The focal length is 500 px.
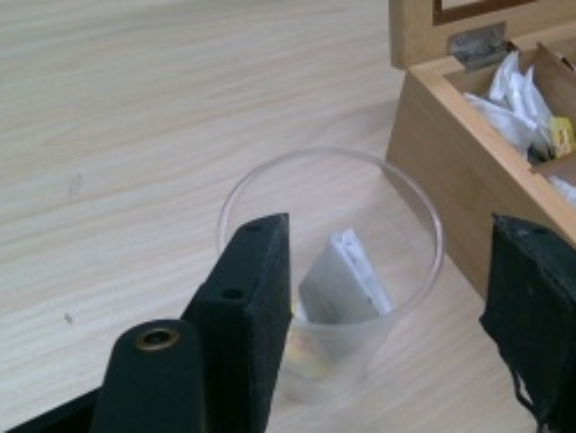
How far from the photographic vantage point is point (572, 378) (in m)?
0.072

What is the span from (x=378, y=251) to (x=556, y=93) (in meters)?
0.147

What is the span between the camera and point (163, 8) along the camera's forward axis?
406 mm

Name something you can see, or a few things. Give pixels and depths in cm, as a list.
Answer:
- tea bag [345, 276]: 19.2 cm

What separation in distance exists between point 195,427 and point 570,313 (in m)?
0.055

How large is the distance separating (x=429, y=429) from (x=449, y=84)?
158mm

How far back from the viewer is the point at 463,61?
250 millimetres

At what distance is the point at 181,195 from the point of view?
0.289 meters

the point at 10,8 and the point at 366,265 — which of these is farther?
the point at 10,8

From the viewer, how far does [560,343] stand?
7.3cm

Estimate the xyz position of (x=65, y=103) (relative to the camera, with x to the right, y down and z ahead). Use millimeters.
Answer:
(-138, -71, 335)

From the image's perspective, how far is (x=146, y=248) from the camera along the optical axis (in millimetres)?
267

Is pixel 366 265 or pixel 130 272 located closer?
pixel 366 265

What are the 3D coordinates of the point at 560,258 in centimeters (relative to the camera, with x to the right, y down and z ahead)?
(4.7, 0.7, 8.2)

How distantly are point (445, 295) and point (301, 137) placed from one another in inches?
5.27

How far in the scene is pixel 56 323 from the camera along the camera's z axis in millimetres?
241

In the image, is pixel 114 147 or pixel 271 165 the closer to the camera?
pixel 271 165

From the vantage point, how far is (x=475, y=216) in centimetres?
23.0
